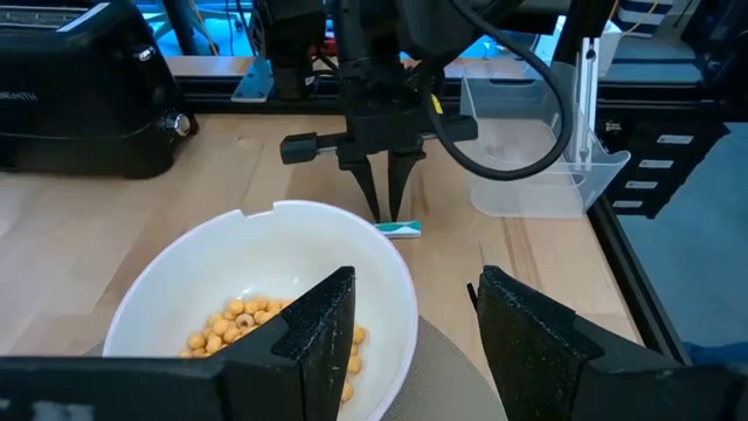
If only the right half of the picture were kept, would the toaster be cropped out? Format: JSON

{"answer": "yes"}

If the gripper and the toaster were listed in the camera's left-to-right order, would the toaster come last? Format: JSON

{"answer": "no"}

